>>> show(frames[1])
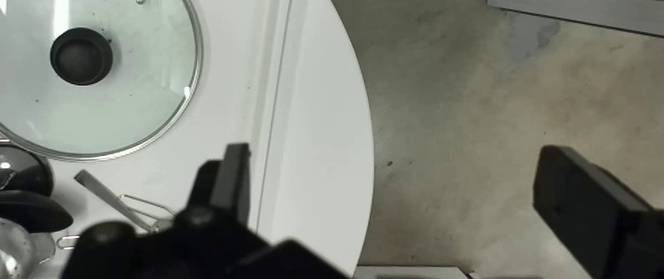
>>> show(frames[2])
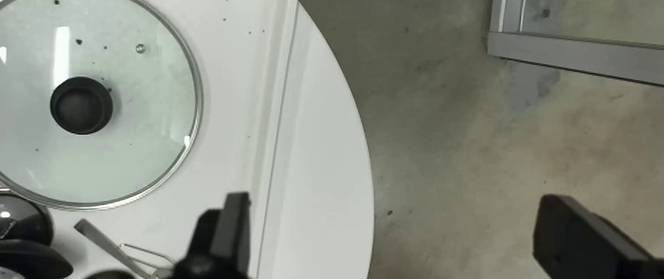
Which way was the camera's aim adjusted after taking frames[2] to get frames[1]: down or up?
down
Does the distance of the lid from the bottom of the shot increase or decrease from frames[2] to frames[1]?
increase
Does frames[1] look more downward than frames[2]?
yes
